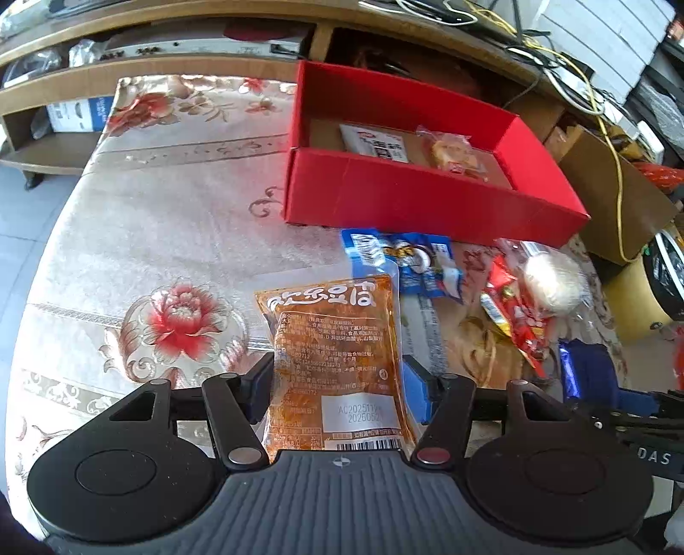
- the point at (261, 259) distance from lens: 8.5 inches.
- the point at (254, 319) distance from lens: 7.5 inches.
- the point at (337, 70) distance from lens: 11.2 inches.
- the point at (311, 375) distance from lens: 5.4 inches.
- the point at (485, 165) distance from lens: 13.8 inches.
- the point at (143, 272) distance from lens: 7.4 inches.
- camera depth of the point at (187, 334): 6.9 inches.
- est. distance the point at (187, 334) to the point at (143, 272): 2.3 inches.
